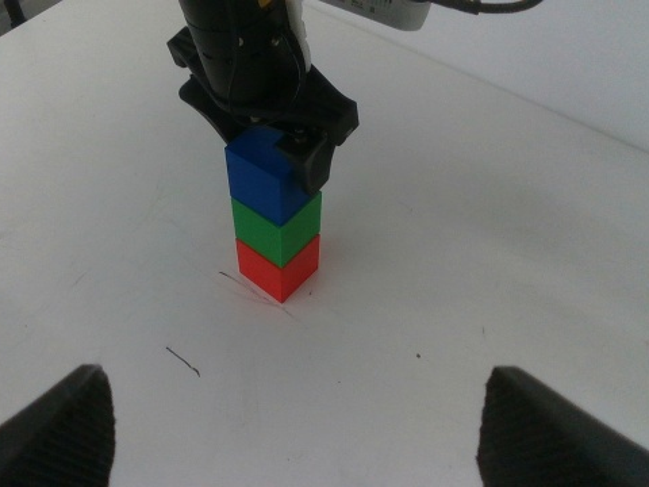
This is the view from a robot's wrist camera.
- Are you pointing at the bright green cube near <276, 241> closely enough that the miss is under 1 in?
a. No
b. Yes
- a
